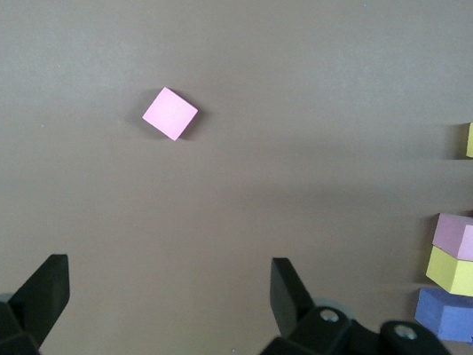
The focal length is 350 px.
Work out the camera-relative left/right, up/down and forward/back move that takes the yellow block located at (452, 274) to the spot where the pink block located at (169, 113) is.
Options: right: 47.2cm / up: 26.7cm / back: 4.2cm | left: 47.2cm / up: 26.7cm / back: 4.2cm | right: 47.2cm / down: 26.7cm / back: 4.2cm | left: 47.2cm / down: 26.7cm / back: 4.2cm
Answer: left: 47.2cm / up: 26.7cm / back: 4.2cm
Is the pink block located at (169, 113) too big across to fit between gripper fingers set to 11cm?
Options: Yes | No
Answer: No
